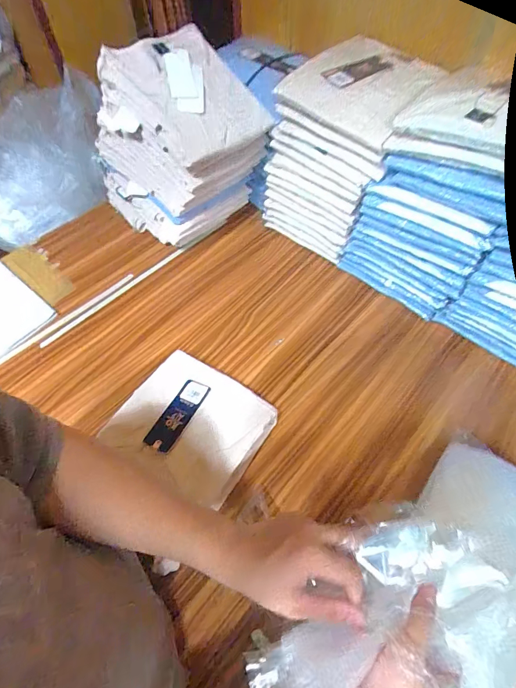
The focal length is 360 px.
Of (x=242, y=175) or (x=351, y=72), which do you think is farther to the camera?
(x=242, y=175)

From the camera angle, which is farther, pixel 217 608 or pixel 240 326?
pixel 240 326

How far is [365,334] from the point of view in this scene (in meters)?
0.659

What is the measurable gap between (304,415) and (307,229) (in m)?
0.396

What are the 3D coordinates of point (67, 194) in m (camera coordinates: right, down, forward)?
(-0.723, -0.566, 1.364)

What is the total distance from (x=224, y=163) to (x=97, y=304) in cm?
36.7

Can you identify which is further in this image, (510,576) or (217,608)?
(217,608)

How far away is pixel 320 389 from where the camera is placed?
1.977ft

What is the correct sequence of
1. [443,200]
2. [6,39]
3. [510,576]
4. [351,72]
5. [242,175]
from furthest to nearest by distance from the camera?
[6,39] > [242,175] > [351,72] > [443,200] > [510,576]

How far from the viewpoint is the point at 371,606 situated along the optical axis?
13.02 inches

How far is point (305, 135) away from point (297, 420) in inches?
18.98

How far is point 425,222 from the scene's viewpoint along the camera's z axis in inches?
22.23

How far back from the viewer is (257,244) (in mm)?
805

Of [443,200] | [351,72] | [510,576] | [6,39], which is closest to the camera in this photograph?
[510,576]

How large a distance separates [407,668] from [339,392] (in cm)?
35.8

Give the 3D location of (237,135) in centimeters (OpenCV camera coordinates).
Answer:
(-3.6, -37.8, 65.2)

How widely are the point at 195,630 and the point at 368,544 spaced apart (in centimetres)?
25.0

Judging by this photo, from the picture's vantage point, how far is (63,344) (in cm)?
67.3

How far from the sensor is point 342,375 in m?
0.617

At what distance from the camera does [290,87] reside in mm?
570

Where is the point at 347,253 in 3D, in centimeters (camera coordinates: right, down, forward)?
(17.6, -17.9, 71.2)

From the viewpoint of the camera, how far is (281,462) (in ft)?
1.761

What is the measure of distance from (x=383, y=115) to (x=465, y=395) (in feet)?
1.477
